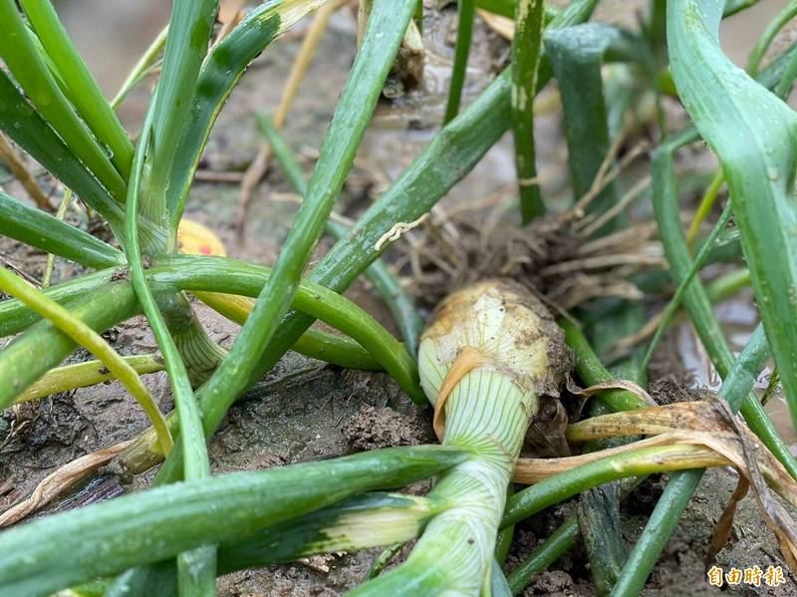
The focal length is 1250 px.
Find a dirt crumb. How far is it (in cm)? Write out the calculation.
Location: (382, 429)
Edges: (341, 430), (423, 429)
Span in the image = sqrt((423 - 341)^2 + (430 - 429)^2) = 82 px
Real span: about 3.5 cm
Depth = focal length * real span / span in the image = 1250 * 3.5 / 82 = 53.4 cm
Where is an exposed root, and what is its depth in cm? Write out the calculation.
Location: (524, 255)
Edges: (398, 249), (665, 263)
Span in the image = sqrt((665 - 398)^2 + (263 - 249)^2) = 267 px
Real span: about 15.9 cm
Depth = focal length * real span / span in the image = 1250 * 15.9 / 267 = 74.4 cm
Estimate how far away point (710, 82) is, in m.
0.440
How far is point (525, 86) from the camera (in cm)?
61.1
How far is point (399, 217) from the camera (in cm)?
56.4
